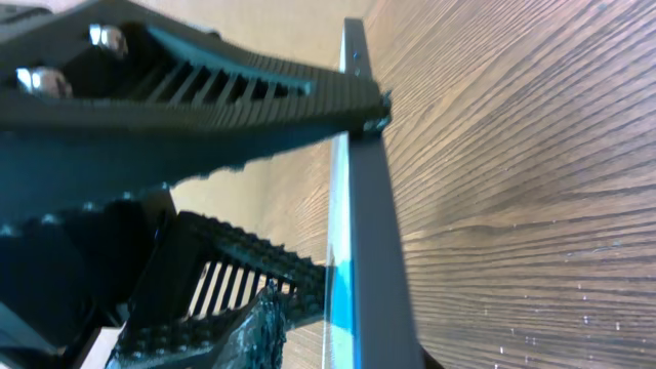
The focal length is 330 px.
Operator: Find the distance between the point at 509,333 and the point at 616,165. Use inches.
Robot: 4.3 inches.
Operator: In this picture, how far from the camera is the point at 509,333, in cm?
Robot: 19.5 centimeters.
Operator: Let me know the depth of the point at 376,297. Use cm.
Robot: 4.3 centimeters.
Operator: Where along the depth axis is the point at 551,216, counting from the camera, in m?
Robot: 0.187 meters.
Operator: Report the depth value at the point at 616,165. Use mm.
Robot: 163 millimeters.
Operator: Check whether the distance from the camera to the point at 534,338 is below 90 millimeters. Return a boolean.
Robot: False
